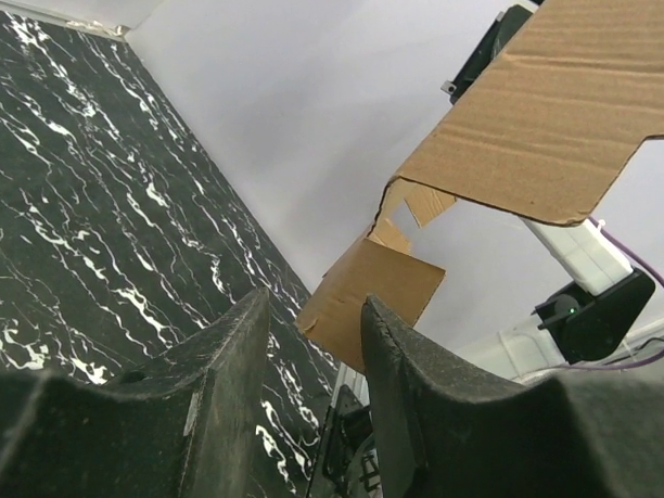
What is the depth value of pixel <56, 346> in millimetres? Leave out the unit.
346
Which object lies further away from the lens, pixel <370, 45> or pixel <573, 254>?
pixel <370, 45>
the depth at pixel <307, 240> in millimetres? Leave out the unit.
859
